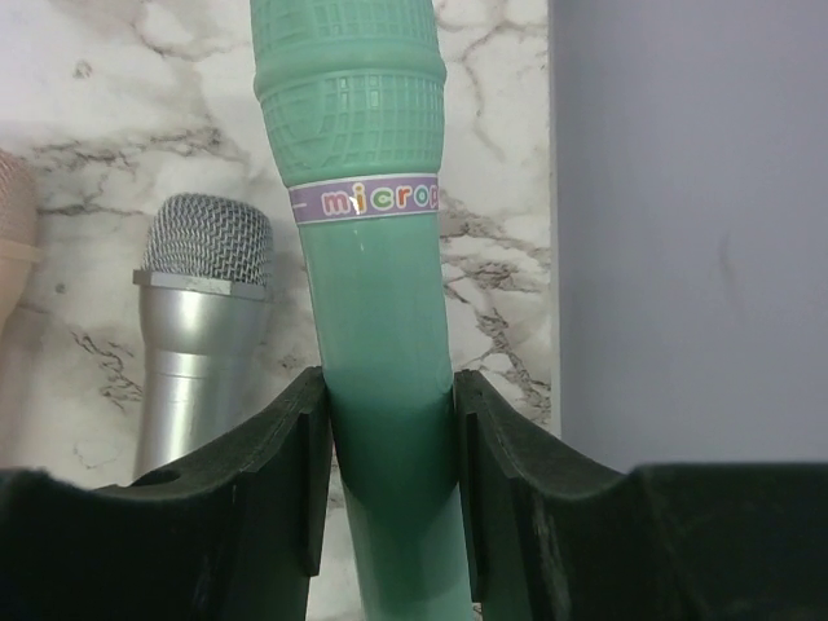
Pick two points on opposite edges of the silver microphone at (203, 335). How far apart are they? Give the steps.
Physical span ≈ 3.9 cm
Opposite edges: (142, 335), (261, 335)
Span in the image = 261 − 142 = 119 px
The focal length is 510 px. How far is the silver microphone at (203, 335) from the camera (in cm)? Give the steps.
Depth = focal length × physical span ÷ span in the image = 510 × 3.9 ÷ 119 = 16.7 cm
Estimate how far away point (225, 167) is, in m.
0.215
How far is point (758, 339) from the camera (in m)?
0.216
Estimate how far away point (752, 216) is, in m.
0.220
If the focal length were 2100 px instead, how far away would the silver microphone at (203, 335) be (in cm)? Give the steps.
Depth = focal length × physical span ÷ span in the image = 2100 × 3.9 ÷ 119 = 68.8 cm
